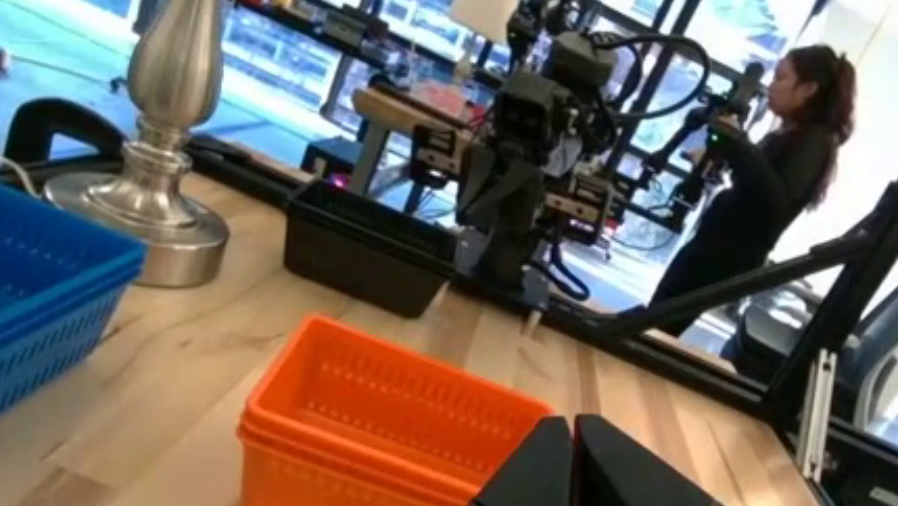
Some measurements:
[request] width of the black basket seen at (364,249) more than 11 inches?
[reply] no
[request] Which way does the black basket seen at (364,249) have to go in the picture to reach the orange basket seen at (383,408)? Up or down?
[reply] down
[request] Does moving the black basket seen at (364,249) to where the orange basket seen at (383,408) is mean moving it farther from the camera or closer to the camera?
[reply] closer
